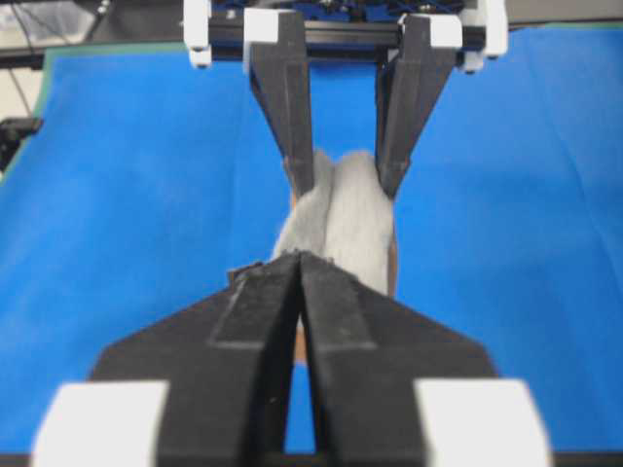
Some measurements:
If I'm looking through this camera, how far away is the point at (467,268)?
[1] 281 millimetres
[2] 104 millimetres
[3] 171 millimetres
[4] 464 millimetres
[4] 464 millimetres
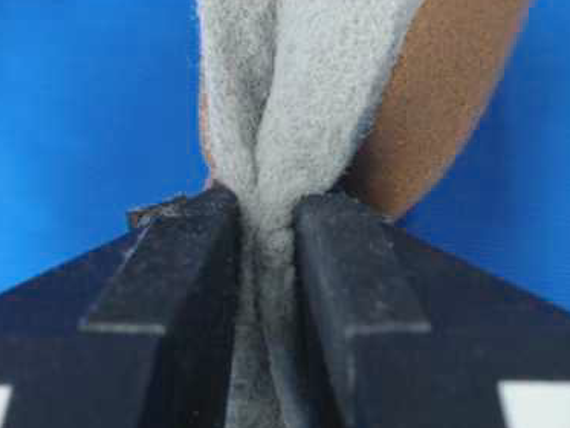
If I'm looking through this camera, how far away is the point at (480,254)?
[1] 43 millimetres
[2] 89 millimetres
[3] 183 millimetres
[3] 183 millimetres
